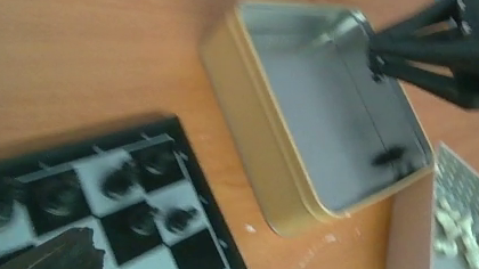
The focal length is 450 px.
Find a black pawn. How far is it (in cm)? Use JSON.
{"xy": [118, 185], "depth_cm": 25.8}
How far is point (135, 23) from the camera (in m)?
0.344
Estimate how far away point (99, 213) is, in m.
0.249
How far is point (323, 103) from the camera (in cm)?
44.9
